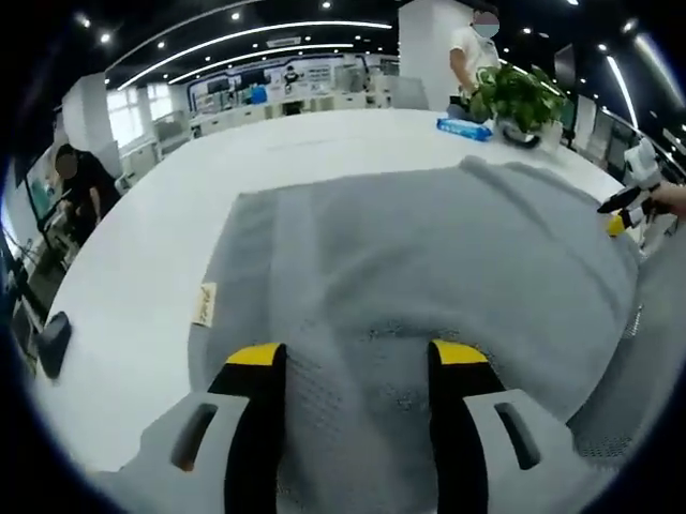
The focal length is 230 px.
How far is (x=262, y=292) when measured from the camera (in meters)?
0.16

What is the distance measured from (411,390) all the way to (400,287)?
6.8 centimetres

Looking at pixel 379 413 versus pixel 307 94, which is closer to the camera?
pixel 379 413

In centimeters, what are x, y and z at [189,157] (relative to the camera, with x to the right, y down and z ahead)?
(-50.9, -28.9, 53.4)

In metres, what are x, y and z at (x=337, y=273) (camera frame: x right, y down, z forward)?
(-0.010, 0.016, 0.157)

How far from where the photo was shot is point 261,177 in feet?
1.06

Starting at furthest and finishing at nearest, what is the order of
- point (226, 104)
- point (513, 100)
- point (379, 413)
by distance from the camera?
point (226, 104), point (513, 100), point (379, 413)

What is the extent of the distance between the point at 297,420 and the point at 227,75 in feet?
20.37

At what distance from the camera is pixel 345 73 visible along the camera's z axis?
8.975 ft

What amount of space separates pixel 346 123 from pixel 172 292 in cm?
66.3

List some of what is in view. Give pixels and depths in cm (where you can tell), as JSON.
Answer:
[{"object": "plant", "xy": [518, 96], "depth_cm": 43.3}, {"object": "grey towel", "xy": [429, 268]}, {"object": "small tan label", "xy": [204, 303], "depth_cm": 14.8}, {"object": "white table", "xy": [139, 268]}]

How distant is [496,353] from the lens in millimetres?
99

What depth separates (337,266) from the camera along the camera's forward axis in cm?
16.4

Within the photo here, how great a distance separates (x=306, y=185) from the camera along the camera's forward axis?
0.28 m

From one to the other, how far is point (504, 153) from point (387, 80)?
7.704ft

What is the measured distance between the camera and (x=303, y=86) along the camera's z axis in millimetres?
2565

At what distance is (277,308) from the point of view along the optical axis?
14.2 cm

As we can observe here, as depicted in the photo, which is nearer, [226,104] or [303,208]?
[303,208]
